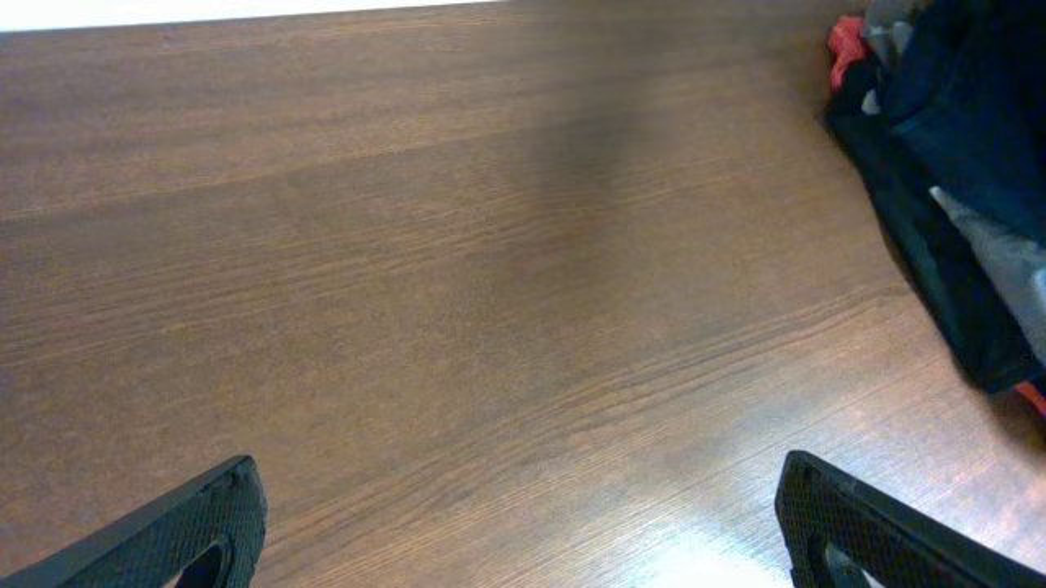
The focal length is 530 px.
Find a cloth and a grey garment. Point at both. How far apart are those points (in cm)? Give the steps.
Cloth: pixel (974, 320), depth: about 56.6 cm
Grey garment: pixel (1010, 255), depth: about 53.7 cm
Offset across the image: about 6.9 cm
Depth offset = 56.6 - 53.7 = 2.9 cm
Straight-line distance = sqrt(offset across the image^2 + depth offset^2) = sqrt(6.9^2 + 2.9^2) = 7.5 cm
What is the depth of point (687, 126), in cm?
55.4
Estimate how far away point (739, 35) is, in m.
0.630
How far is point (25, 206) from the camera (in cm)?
34.4
